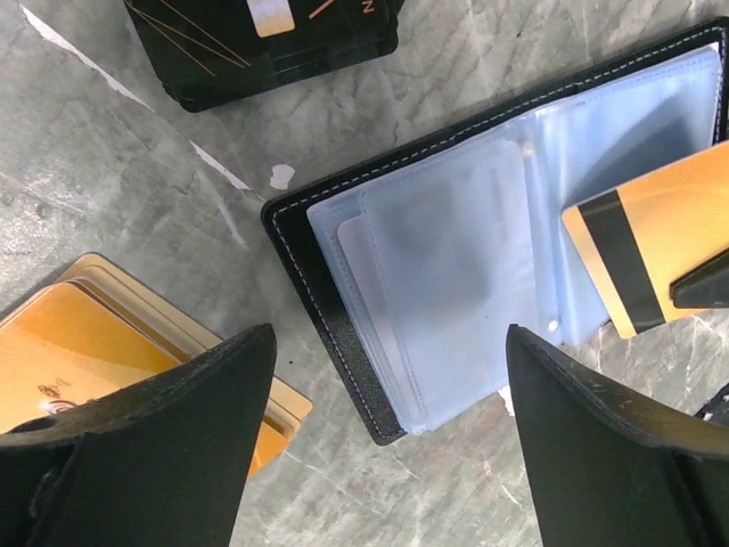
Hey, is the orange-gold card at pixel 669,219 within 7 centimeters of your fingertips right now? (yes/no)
no
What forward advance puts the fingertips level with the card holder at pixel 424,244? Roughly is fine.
I'd say 2 centimeters.
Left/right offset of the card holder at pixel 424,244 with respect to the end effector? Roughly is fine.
From here, 1 centimeter to the right.
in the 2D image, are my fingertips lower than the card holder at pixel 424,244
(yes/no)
Yes.
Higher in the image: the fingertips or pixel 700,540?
In the image, the fingertips appear higher than pixel 700,540.
